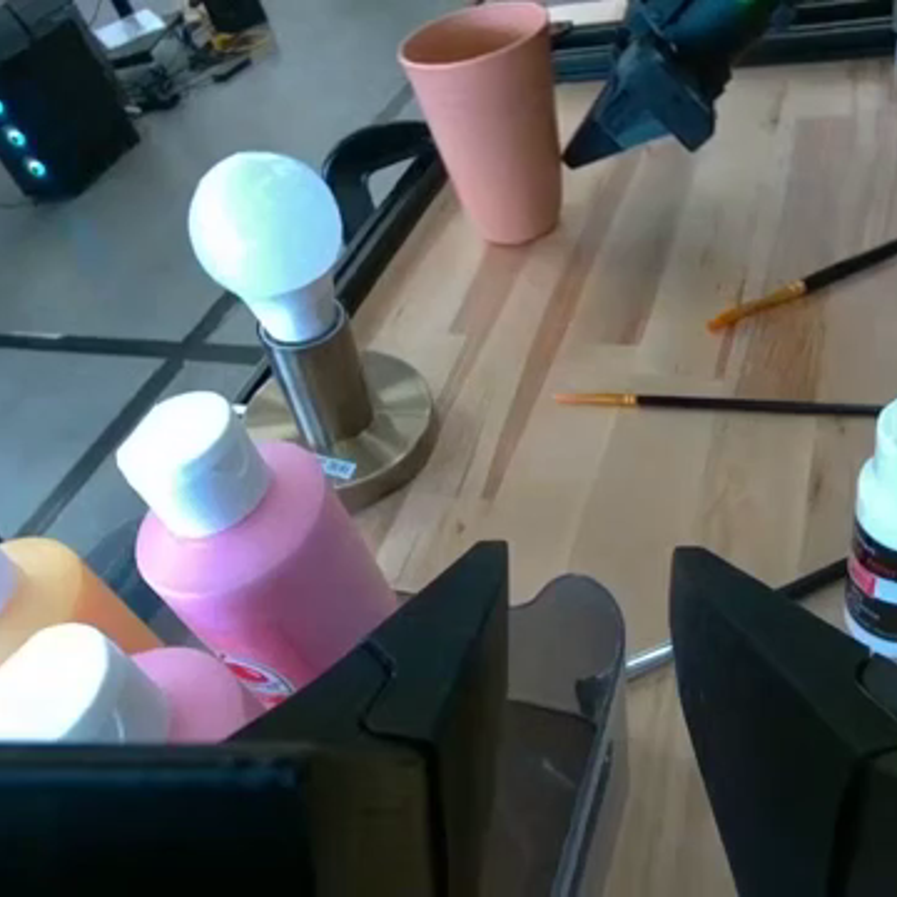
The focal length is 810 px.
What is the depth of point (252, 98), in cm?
338.0
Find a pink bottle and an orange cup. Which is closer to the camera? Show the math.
Pink bottle: at (252, 556), depth ≈ 18.4 cm
Orange cup: at (479, 51), depth ≈ 47.1 cm
Comparison: 18.4 < 47.1
Closer to the camera: pink bottle
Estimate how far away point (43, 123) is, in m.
2.891
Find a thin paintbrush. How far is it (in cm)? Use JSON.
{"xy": [850, 265], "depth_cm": 42.1}
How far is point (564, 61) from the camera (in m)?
0.664
